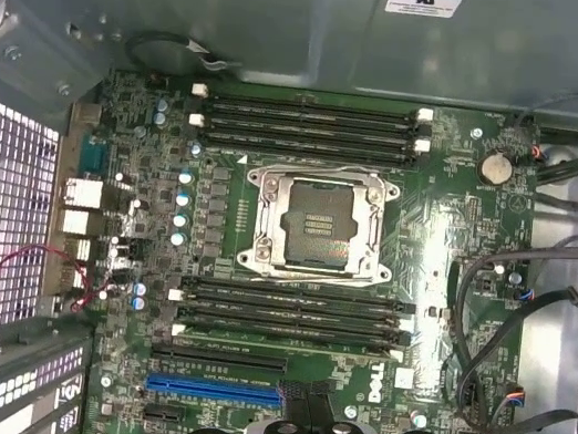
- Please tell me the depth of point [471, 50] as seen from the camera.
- It's 228 mm away.
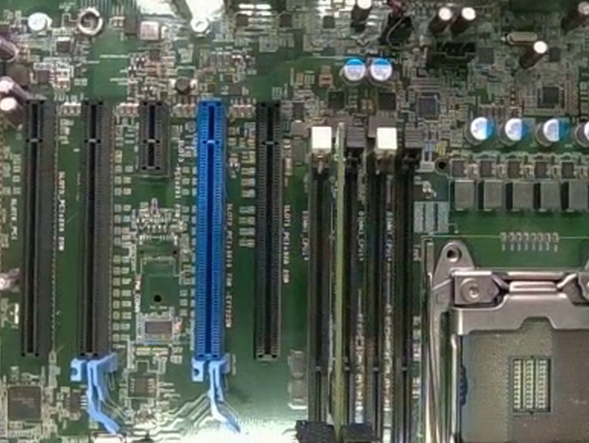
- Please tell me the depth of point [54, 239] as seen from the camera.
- It's 218 mm away.
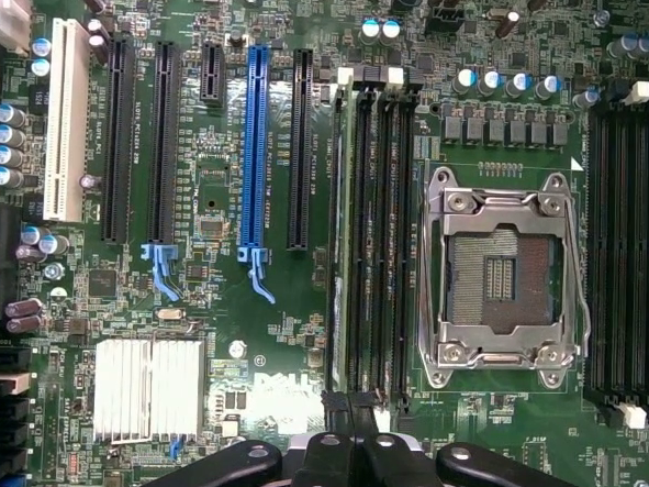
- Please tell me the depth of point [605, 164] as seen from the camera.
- It's 208 mm away.
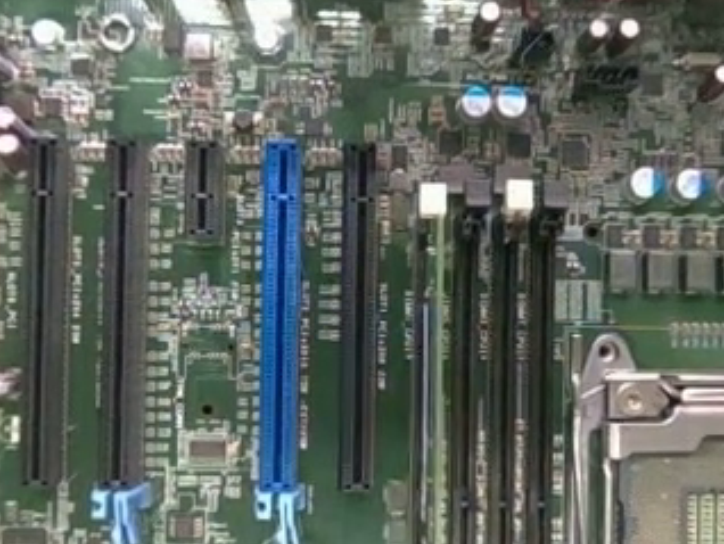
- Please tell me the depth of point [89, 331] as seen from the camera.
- It's 241 mm away.
